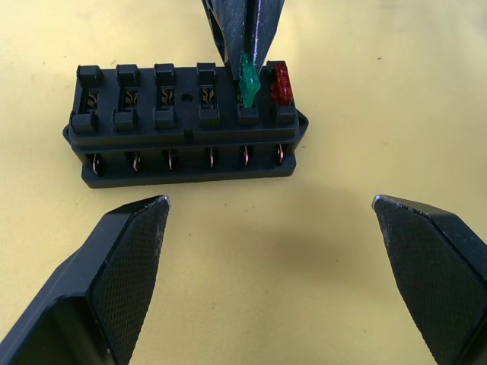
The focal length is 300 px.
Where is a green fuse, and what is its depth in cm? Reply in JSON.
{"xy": [249, 84], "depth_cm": 11.3}
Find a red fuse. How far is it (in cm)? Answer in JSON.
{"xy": [281, 89], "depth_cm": 12.4}
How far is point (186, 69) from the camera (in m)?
0.135
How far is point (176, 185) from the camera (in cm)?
13.9
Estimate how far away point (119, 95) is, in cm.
12.6
